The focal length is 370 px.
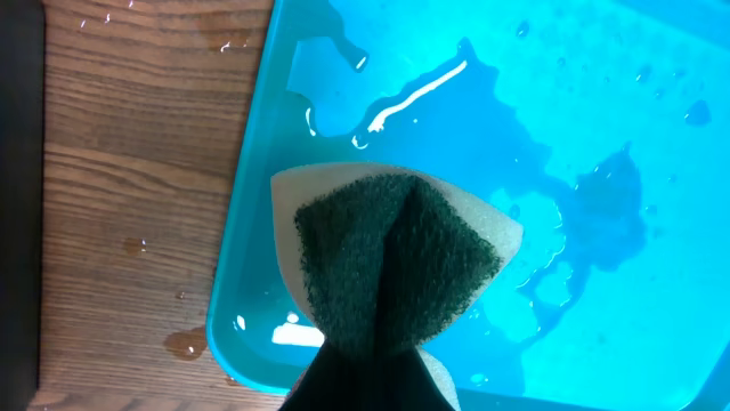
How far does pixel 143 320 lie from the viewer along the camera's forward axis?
0.760 ft

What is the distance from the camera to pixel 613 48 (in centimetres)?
22.3

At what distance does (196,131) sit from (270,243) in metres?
0.08

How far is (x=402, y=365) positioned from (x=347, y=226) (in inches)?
1.10

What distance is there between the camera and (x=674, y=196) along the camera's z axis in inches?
10.06

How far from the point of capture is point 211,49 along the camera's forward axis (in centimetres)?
19.7

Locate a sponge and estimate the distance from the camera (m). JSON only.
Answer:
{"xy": [392, 257], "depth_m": 0.073}

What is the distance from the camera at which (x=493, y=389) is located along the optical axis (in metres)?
0.28

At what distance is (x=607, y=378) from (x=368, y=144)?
268 millimetres

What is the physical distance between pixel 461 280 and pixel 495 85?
0.18 m

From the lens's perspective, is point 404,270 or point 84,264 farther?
point 84,264

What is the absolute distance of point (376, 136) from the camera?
21.8 cm

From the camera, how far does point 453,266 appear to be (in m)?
0.07

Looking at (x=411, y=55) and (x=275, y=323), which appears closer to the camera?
(x=411, y=55)

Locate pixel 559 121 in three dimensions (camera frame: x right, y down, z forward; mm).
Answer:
(121, -53, 230)

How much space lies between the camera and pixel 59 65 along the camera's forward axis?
0.19 meters

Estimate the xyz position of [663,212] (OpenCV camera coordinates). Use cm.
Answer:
(20.9, 0.5, 25.8)

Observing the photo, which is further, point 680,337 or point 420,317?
point 680,337
